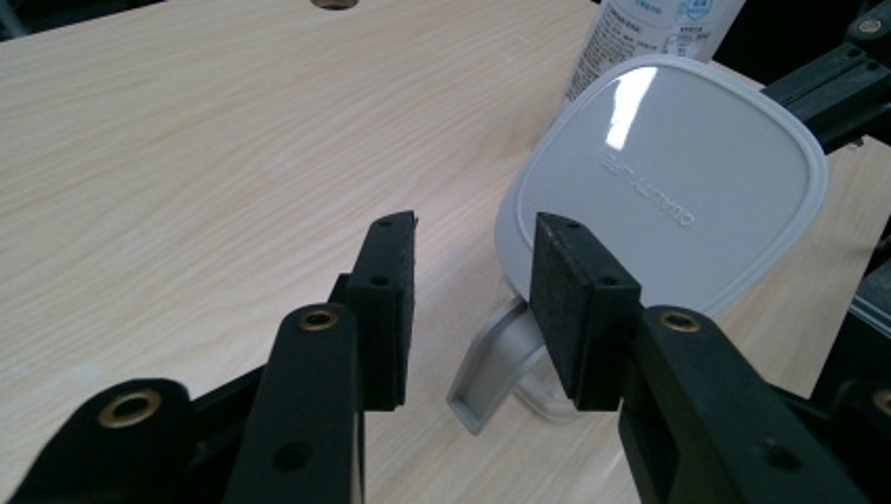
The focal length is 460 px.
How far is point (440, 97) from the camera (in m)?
0.39
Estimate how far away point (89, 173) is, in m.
0.30
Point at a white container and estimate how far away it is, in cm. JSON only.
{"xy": [639, 26], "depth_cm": 25.2}
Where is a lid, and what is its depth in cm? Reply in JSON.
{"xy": [675, 162], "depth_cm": 15.5}
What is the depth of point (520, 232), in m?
0.17
